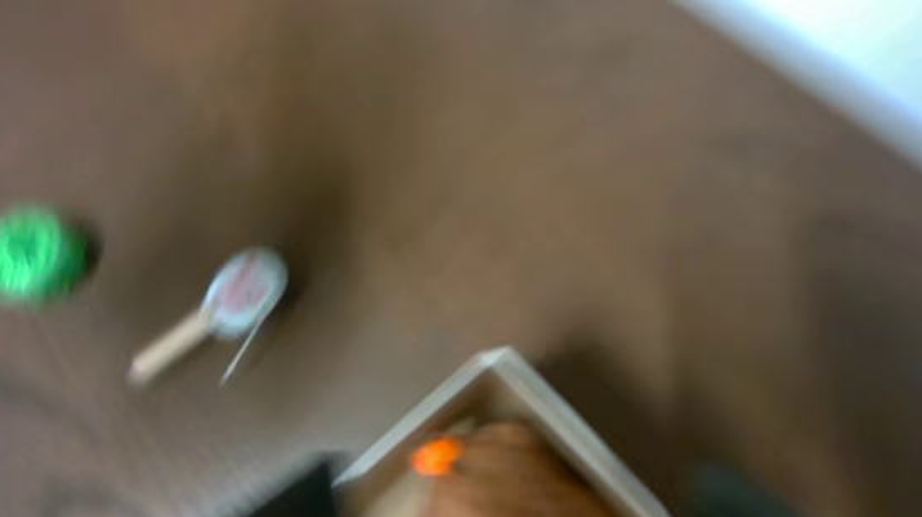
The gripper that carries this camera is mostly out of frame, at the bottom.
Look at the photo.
Q1. In 3D, how far are the fingertips from the wooden handle (mm)?
A1. 302

Q2. Need the left-right offset of the green toy wrt the fingertips. [mm] Use signs: + is right.
A2. -297

Q3. How far in front of the tool tip does the green toy sit along the approach axis, ignoring sideways offset (mm)?
A3. 242

